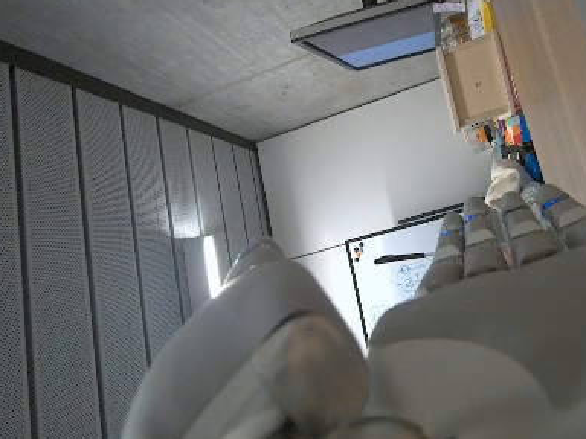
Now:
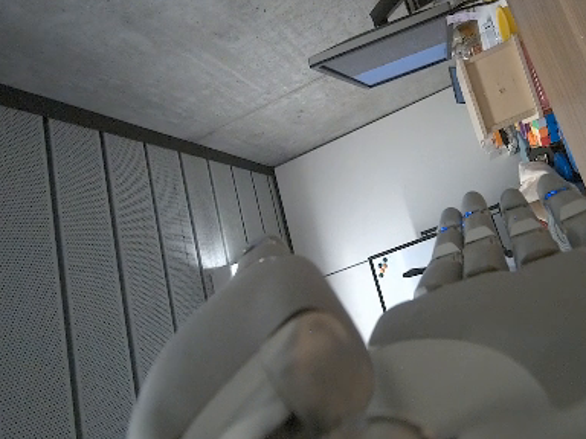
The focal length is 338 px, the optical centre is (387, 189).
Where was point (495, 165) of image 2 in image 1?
[477, 160]
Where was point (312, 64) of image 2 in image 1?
[294, 38]
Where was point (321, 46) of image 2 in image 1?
[309, 21]
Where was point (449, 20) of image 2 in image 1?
[436, 8]
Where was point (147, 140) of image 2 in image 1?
[123, 102]
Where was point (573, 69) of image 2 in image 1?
[539, 68]
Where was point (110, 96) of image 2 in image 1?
[84, 51]
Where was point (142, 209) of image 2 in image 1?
[114, 176]
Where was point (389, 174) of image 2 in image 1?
[373, 160]
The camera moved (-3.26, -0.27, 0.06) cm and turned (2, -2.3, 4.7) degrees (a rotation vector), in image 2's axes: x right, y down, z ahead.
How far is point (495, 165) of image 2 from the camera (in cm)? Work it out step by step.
Match in image 1: (477, 160)
Lens distortion: small
Without the rotation = (477, 160) rotated by (-2, 2.3, -4.7) degrees = (489, 164)
Parallax in x = 489 − 495 = -6 px, too small to triangulate
Depth ≈ 225.8 cm
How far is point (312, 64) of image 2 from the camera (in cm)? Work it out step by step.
Match in image 1: (294, 38)
Lens distortion: small, but non-square pixels can throw off triangulation
Depth ≈ 85.6 cm
